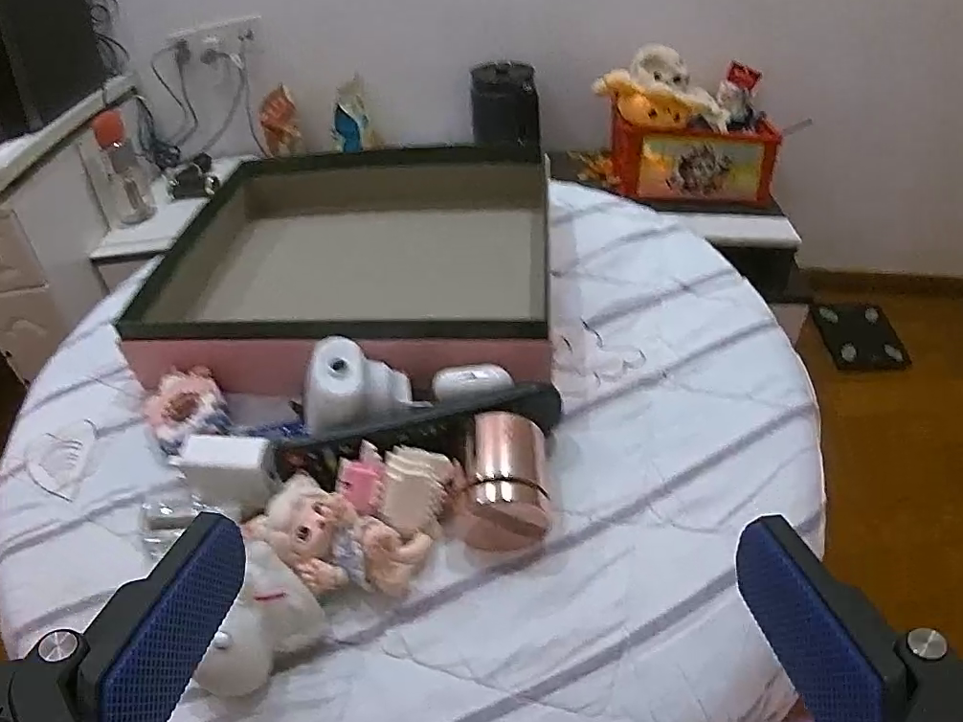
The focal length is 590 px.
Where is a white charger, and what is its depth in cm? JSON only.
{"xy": [226, 460], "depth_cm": 28.2}
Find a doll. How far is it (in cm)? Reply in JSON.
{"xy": [329, 532], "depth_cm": 25.4}
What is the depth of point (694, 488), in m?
0.291
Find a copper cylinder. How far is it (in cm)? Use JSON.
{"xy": [505, 474], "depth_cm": 26.4}
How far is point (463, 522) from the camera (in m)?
0.265
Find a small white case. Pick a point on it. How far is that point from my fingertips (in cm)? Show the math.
Where the fingertips would meet: at (491, 516), depth ≈ 12.9 cm
Small white case: at (472, 380), depth ≈ 31.0 cm
Forward = object depth - fingertip depth = 31.0 - 12.9 = 18.1 cm
Right of the fingertips ≈ -0.9 cm
Down from the fingertips ≈ -2.2 cm
Total distance = √(forward² + right² + down²) = √(18.1² + (-0.9)² + (-2.2)²) = 18.3 cm
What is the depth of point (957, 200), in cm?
129.7
